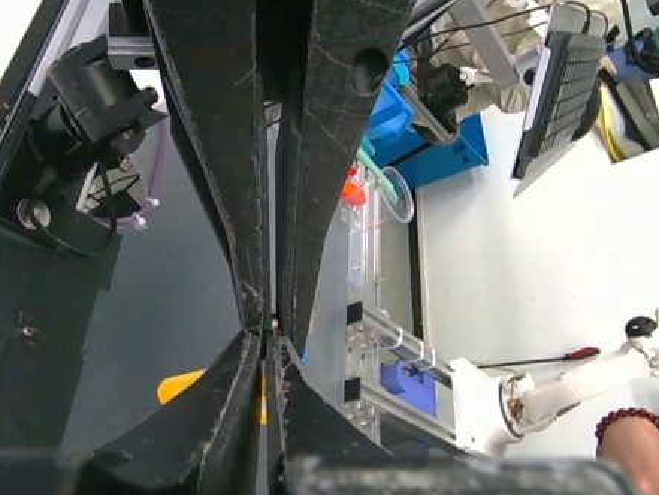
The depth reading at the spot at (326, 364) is 0.775 m.
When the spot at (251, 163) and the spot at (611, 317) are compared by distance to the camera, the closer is the spot at (251, 163).
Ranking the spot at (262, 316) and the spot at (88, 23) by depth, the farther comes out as the spot at (88, 23).
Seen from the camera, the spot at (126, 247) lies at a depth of 0.585 m.
